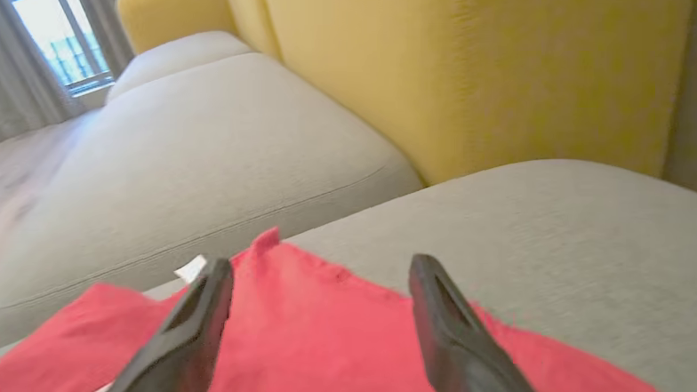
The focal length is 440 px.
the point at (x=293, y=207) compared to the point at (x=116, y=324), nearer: The point at (x=116, y=324)
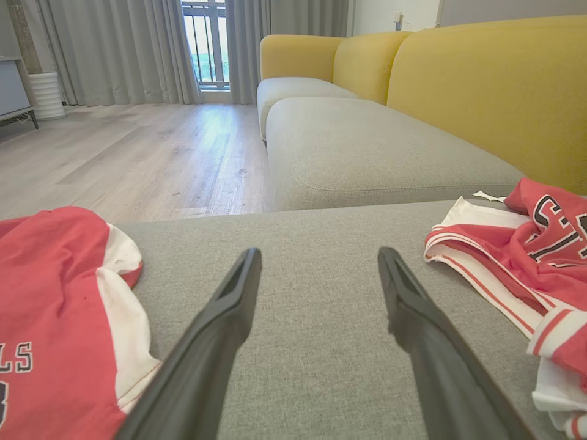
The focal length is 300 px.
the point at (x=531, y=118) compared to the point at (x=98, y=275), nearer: The point at (x=98, y=275)
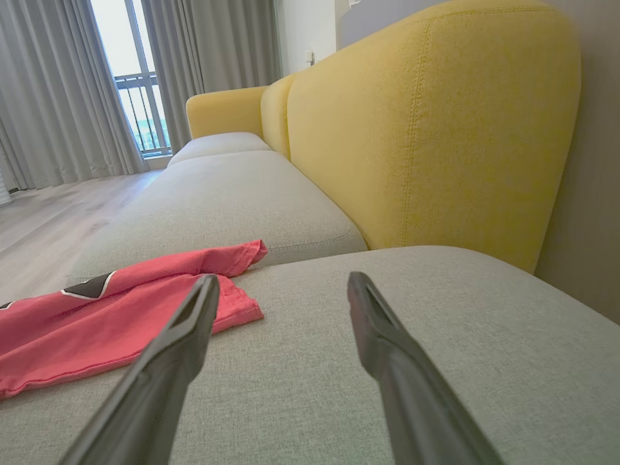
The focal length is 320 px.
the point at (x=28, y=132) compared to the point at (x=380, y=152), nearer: The point at (x=380, y=152)
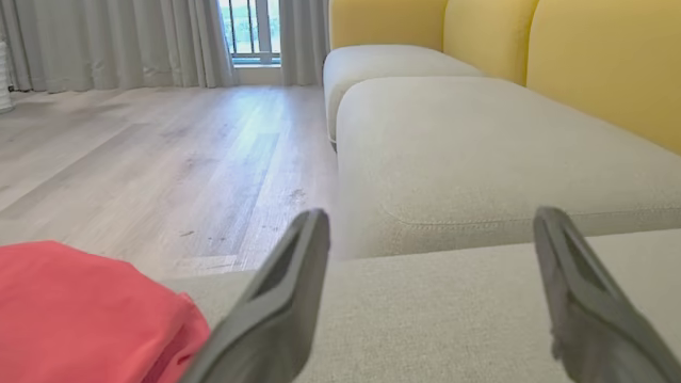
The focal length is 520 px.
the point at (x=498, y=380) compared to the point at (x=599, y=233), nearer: The point at (x=498, y=380)
